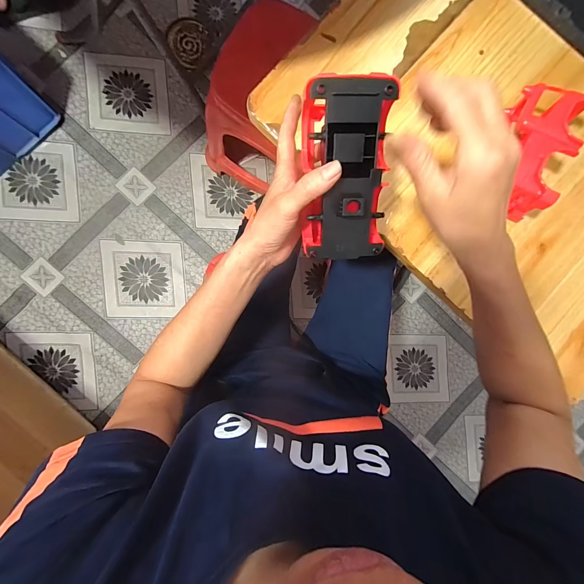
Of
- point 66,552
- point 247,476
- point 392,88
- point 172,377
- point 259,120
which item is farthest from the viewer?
point 259,120

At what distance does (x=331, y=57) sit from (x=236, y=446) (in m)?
0.49

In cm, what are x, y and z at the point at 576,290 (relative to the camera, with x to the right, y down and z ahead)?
(42.0, -0.2, 45.6)

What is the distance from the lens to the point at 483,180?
204mm

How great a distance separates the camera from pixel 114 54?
0.90m

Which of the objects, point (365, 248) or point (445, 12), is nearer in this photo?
point (365, 248)

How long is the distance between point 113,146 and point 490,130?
99.7 centimetres

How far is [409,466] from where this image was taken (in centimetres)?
25.2

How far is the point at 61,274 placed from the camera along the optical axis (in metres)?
0.87

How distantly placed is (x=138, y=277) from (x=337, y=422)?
78.7 centimetres

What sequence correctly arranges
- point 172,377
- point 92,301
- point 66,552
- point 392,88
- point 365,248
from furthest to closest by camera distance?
1. point 92,301
2. point 172,377
3. point 365,248
4. point 392,88
5. point 66,552

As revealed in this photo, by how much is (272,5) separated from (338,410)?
2.618 feet

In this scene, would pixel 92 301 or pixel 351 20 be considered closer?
pixel 351 20

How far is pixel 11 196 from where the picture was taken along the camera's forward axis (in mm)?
864

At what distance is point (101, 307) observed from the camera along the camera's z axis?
35.15 inches

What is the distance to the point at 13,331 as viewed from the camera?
2.827 feet

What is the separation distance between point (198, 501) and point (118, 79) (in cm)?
112.5

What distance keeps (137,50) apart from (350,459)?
1.18 meters

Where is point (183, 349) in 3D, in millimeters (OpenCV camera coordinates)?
(-119, 64, 341)

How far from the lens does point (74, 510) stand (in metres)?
0.18

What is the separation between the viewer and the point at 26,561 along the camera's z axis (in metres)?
0.16

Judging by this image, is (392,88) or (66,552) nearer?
(66,552)

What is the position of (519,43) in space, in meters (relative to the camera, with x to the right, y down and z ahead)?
(0.325, -0.355, 0.442)
